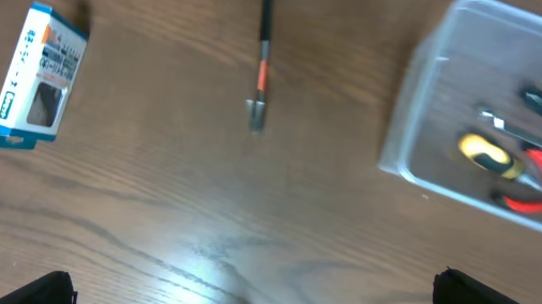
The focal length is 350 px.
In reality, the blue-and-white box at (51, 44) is 2.7 in wide.
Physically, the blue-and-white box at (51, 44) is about 5.7 in in length.
